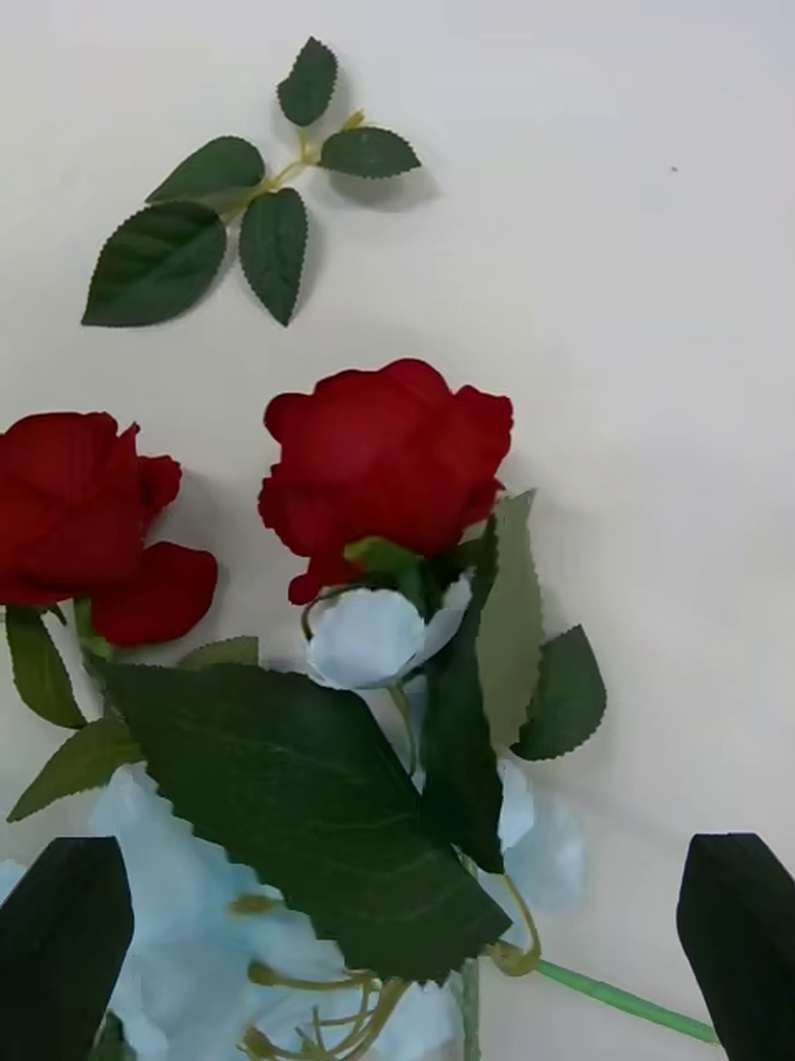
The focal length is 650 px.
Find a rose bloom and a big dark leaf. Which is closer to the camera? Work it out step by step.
Rose bloom: at (404, 455), depth: about 18.5 cm
Big dark leaf: at (156, 262), depth: about 27.9 cm
Depths: 18.5 < 27.9
Closer: rose bloom
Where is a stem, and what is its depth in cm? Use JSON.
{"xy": [603, 992], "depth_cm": 21.5}
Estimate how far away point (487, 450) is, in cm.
19.2
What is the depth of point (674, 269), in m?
0.242
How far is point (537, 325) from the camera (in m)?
0.250
